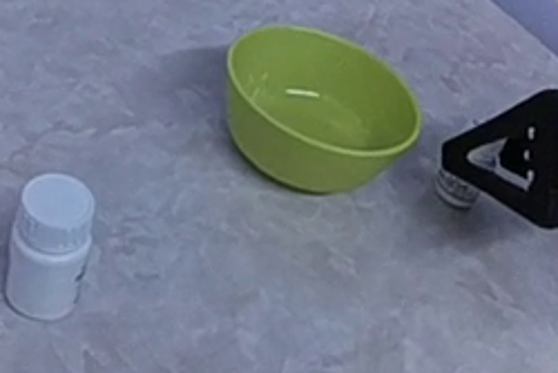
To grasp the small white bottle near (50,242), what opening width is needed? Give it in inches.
1.3 inches
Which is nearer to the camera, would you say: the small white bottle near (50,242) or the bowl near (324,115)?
the small white bottle
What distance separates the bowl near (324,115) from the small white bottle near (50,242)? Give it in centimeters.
22.7 centimeters
